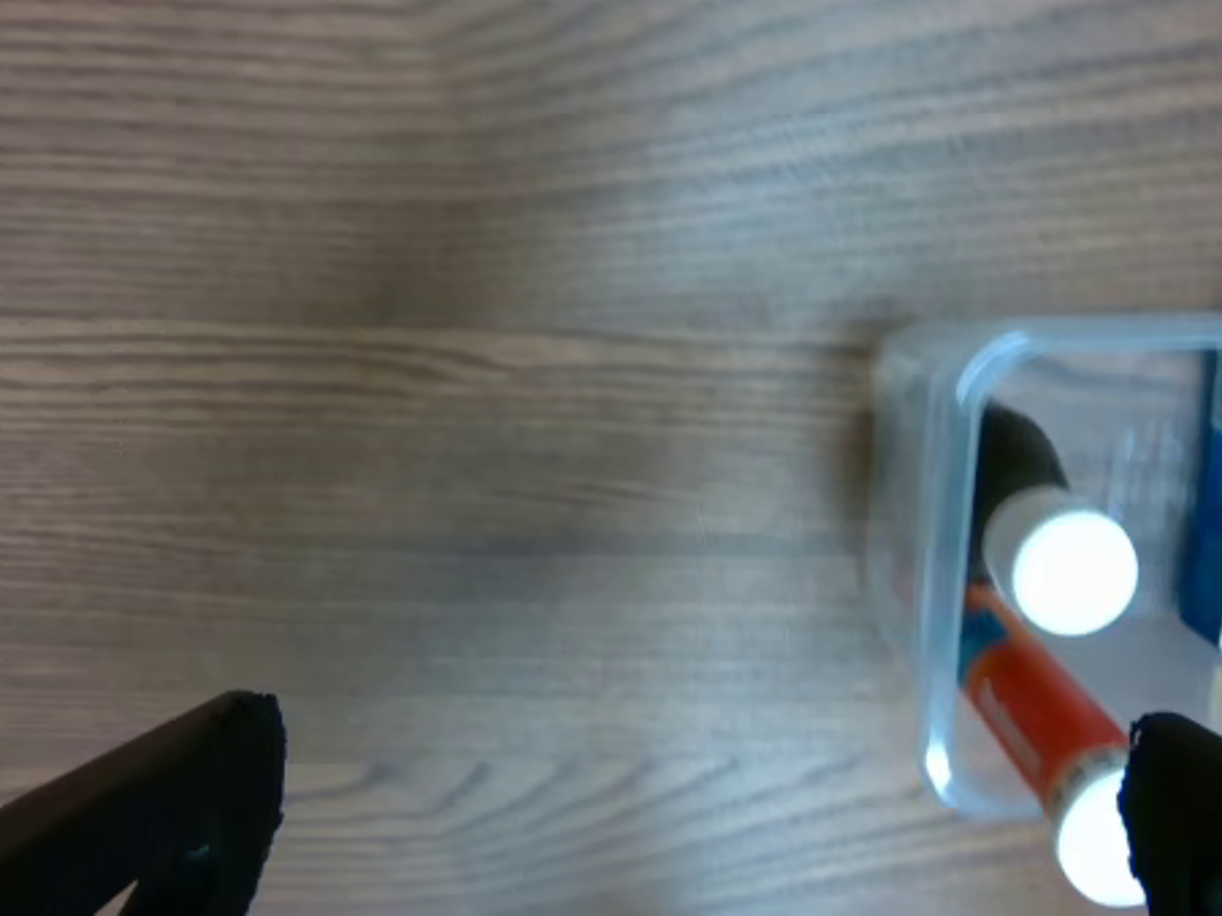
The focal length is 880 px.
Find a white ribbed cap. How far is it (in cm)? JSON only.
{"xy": [1060, 551], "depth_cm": 19.8}
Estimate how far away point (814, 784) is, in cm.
33.9
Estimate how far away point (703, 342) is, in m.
0.296
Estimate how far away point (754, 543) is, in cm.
31.4
